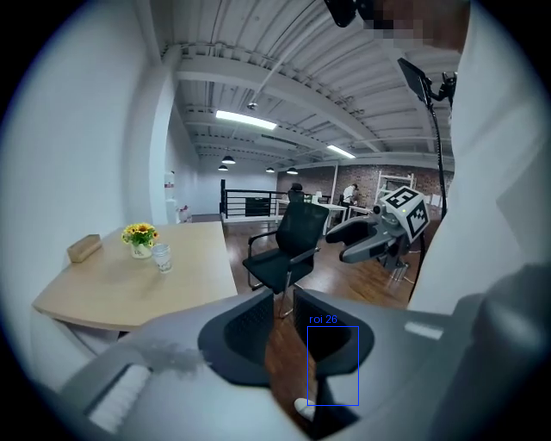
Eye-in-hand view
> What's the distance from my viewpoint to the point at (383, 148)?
It's about 288 centimetres away.
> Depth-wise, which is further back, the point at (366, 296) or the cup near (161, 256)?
I think the point at (366, 296).
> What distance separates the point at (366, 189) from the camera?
It's 360 centimetres away.
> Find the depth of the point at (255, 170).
Roughly 544 centimetres.
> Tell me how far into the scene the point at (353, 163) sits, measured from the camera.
About 392 centimetres from the camera.
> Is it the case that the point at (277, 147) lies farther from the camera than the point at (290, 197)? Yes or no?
yes
